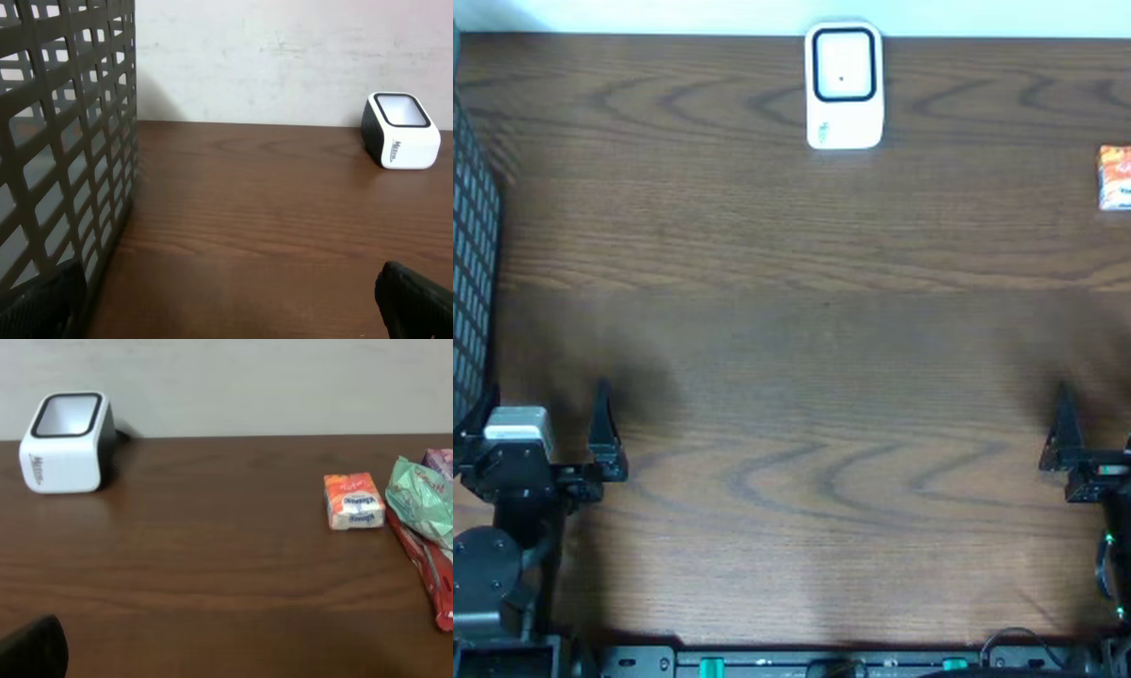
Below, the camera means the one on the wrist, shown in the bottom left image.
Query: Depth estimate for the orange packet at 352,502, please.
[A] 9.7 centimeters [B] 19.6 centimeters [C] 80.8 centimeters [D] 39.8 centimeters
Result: [D]
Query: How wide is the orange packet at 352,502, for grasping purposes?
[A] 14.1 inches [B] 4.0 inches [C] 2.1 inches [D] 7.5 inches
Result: [C]
